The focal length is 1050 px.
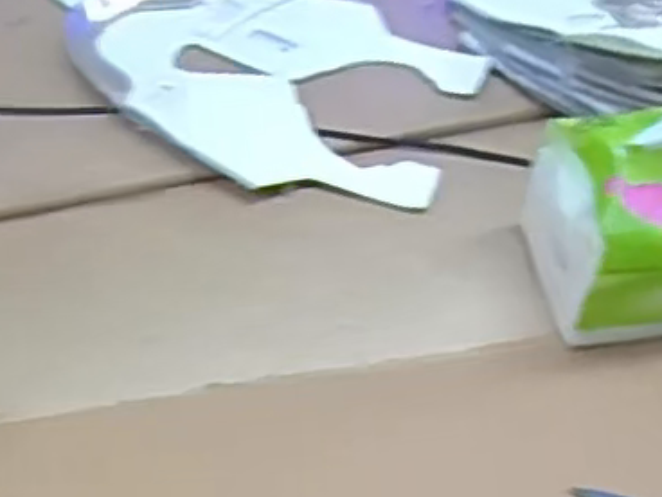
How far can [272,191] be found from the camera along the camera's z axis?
25.47 inches

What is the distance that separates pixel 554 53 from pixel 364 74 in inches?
4.59

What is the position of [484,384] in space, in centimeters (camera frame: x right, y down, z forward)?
(7.8, 7.1, 56.1)

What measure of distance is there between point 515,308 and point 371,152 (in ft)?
0.454

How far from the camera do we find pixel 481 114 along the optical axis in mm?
689

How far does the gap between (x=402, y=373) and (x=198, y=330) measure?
12.5cm

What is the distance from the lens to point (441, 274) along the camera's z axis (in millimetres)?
630

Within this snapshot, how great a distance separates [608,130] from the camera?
539 millimetres

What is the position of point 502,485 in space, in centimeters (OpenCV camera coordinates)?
(8.2, 11.6, 52.7)

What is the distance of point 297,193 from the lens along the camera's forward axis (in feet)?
2.131

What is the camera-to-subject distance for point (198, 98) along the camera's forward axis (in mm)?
677

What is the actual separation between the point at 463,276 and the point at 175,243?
0.559 feet

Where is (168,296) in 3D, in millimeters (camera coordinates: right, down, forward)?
(-98, 28, 617)

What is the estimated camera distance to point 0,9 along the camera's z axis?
73.7cm

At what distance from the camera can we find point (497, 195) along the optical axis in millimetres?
643

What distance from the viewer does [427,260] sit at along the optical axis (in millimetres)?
634

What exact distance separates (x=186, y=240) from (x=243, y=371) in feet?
0.295

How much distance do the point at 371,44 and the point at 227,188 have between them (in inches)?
5.99
